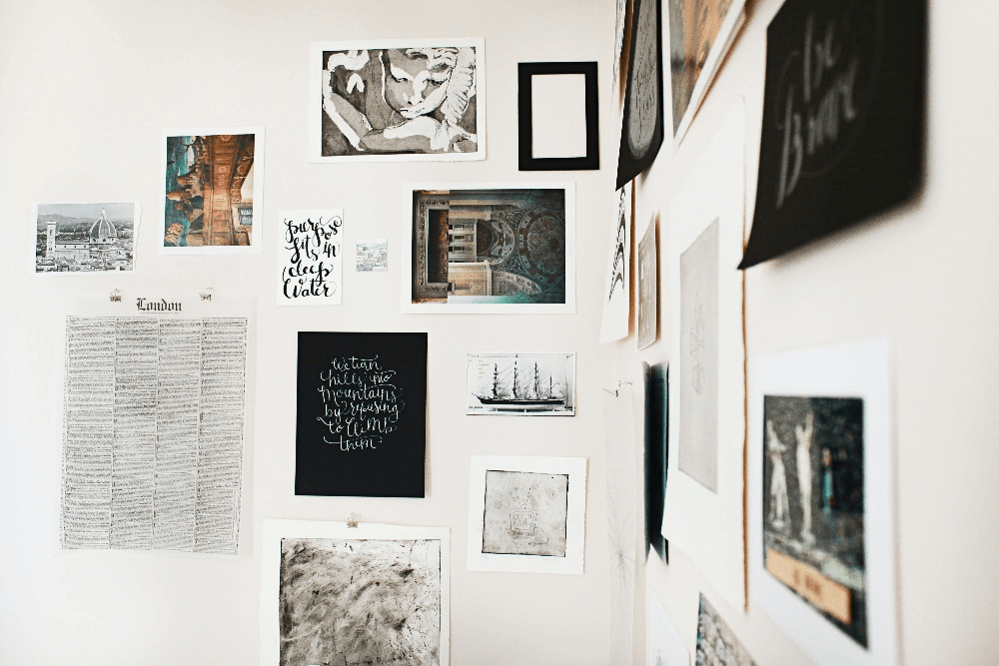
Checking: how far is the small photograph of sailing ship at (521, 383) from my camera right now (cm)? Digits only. 119
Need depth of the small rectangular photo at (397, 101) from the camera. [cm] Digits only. 124
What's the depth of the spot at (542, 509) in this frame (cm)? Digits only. 118
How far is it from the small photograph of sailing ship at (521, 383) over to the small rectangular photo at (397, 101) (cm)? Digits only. 48
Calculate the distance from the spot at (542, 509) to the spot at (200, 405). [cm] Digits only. 55
